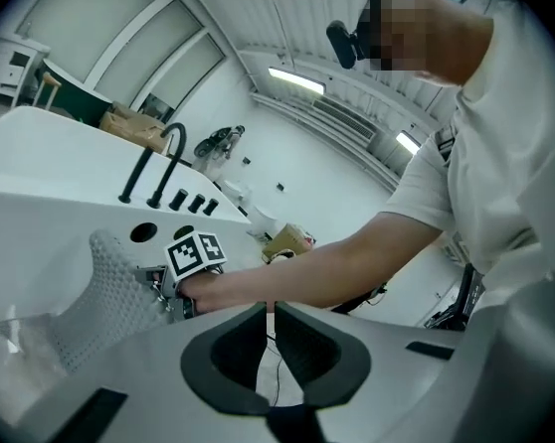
Prompt: Estimate the distance from the camera to point 259,159. (Unit: cm) Just the number.
Response: 349.2

Prompt: How far into the scene is point 133,275, counting from the camera? (Unit: cm) Just the number.
Response: 22.7

Prompt: How far away from the viewer does point 322,205 sit? (Unit: cm) Just the number.
Response: 305.1

Prompt: Which is the far one, point 192,362 or point 307,108?
Response: point 307,108

Prompt: How far is point 218,263 from me, looking through this camera? (Unit: cm) Just the number.
Response: 24.4

Prompt: Any idea how far point 192,362 is from point 133,275? (Unit: cm) Just the number.
Response: 32.9

